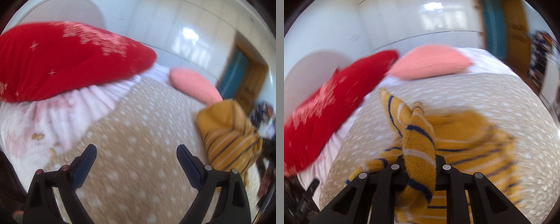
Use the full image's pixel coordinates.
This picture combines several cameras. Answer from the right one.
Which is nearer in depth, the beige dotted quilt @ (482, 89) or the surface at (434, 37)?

the beige dotted quilt @ (482, 89)

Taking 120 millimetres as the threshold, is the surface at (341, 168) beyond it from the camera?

yes

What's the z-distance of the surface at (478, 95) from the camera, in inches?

13.2 inches

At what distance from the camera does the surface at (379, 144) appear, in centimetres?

29.3 centimetres

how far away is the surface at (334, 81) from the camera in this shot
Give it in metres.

0.379 metres

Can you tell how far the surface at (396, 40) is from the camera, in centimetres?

140.9 centimetres

